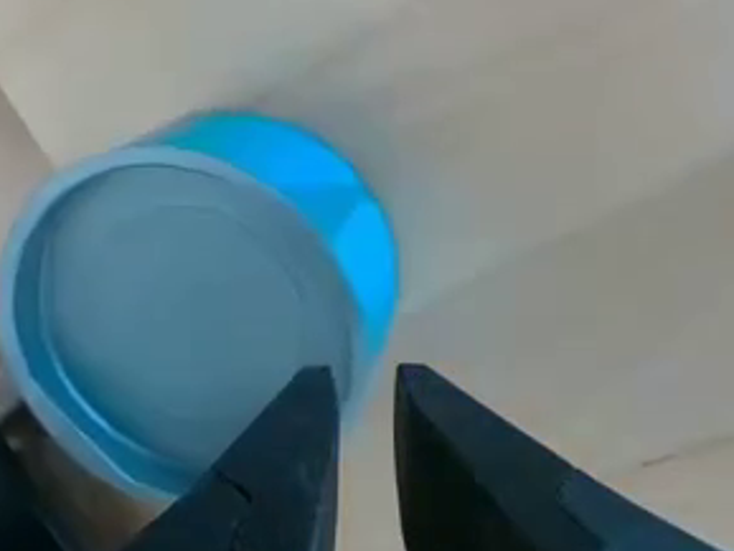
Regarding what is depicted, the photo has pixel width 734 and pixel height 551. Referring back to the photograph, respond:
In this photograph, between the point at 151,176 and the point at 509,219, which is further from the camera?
the point at 509,219

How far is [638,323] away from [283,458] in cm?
9.7

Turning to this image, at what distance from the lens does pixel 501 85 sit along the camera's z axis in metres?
0.144

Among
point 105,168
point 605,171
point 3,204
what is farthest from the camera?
point 3,204

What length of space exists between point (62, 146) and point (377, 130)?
6.6 centimetres

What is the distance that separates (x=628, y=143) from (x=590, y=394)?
0.048m

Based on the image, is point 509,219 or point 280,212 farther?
point 509,219

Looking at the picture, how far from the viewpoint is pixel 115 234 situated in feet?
0.421

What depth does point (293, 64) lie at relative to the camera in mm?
149

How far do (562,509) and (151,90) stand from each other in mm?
118

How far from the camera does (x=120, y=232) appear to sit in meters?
0.128

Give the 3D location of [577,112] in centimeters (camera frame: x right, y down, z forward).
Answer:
(3.5, -2.8, 14.4)

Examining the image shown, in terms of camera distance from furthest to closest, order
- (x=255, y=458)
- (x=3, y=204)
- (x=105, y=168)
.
(x=3, y=204) → (x=105, y=168) → (x=255, y=458)

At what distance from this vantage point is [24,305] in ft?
0.436

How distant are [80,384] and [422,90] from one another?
0.080 metres

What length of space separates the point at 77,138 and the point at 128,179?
1.81 inches

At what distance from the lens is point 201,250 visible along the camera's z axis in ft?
0.416

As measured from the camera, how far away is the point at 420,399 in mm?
93

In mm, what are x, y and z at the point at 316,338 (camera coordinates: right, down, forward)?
(-8, 10, 128)

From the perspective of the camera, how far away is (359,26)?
14.5cm

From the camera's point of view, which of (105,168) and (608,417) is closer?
(105,168)

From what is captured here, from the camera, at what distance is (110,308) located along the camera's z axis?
134 millimetres

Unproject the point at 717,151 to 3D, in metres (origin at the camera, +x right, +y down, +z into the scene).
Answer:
(0.057, -0.021, 0.142)
